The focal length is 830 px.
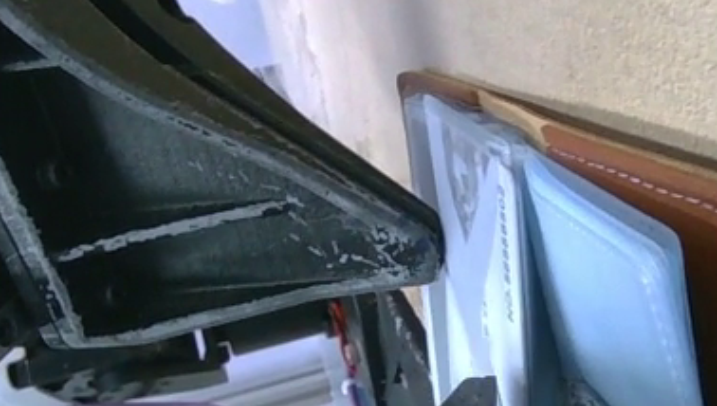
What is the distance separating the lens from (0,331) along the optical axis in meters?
0.190

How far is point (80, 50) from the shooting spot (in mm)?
167

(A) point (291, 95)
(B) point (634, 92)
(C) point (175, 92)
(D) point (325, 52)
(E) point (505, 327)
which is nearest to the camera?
(B) point (634, 92)

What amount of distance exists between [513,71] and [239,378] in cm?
71.5

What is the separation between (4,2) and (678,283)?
128 millimetres

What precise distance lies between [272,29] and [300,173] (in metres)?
0.431

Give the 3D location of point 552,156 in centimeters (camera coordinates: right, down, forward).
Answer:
(3.2, -0.8, 13.3)

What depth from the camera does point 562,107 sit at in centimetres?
12.9

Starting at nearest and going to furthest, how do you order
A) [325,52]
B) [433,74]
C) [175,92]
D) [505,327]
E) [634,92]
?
[634,92], [505,327], [175,92], [433,74], [325,52]

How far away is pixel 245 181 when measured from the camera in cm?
18.2

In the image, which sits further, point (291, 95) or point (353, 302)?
point (291, 95)

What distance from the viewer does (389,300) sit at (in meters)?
0.342

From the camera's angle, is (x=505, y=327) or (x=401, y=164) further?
(x=401, y=164)

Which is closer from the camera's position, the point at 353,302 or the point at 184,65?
the point at 184,65

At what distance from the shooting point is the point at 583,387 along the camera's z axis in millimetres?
125

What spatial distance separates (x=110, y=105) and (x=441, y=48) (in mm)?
70

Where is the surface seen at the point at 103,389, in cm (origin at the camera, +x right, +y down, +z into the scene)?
(-11.6, 8.7, 40.8)

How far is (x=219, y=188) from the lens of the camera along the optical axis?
7.21 inches

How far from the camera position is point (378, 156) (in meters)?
0.305

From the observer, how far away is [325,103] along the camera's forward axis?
16.35 inches

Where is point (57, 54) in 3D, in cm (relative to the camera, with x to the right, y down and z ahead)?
(-5.3, -2.7, 16.6)

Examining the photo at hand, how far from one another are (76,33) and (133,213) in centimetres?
3.9

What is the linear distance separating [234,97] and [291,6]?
28.5 cm
